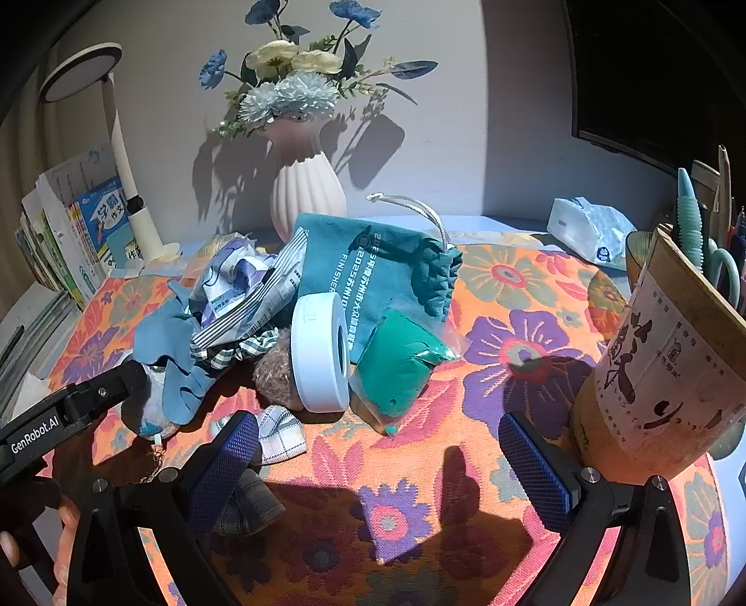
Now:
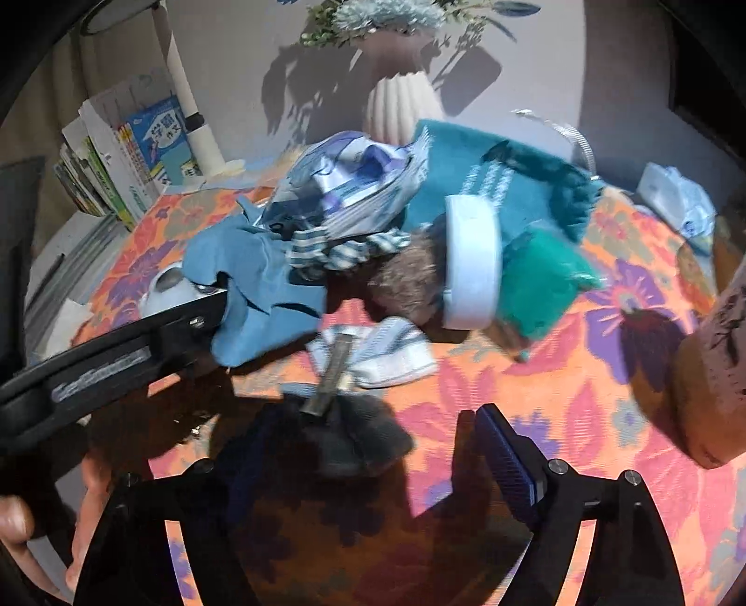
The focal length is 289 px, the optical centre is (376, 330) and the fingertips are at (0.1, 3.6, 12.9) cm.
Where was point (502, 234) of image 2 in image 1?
[369, 319]
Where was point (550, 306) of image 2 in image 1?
[400, 386]
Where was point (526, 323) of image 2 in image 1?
[381, 403]
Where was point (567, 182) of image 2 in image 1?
[424, 257]
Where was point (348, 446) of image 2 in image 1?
[235, 512]
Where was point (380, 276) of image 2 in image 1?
[255, 373]
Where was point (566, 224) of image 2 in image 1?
[426, 299]
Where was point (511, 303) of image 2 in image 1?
[367, 386]
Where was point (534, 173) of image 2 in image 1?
[393, 255]
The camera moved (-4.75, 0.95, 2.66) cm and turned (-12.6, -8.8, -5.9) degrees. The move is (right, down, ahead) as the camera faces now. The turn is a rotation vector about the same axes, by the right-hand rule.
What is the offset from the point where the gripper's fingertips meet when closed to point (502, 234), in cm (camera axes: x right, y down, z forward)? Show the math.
Same point in image 1: (369, 319)
Lens distortion: too large to triangulate
Estimated depth ~ 15.1 cm
Right of the camera ~ 7.4 cm
Down from the camera ~ -5.6 cm
Offset = (right, down, depth) - fingertips = (7.4, -5.6, 15.1) - (0.1, 3.6, 12.9) = (7.3, -9.2, 2.2) cm
If I closed now, would that point be between the fingertips? no
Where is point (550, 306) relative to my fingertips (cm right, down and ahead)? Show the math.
Same point in image 1: (400, 386)
Lens distortion: too large to triangulate
Estimated depth ~ 11.7 cm
Right of the camera ~ 8.1 cm
Down from the camera ~ -1.1 cm
Offset = (right, down, depth) - fingertips = (8.1, -1.1, 11.7) - (0.1, 3.6, 12.9) = (8.0, -4.7, -1.2) cm
If I closed now, would that point be between the fingertips? no
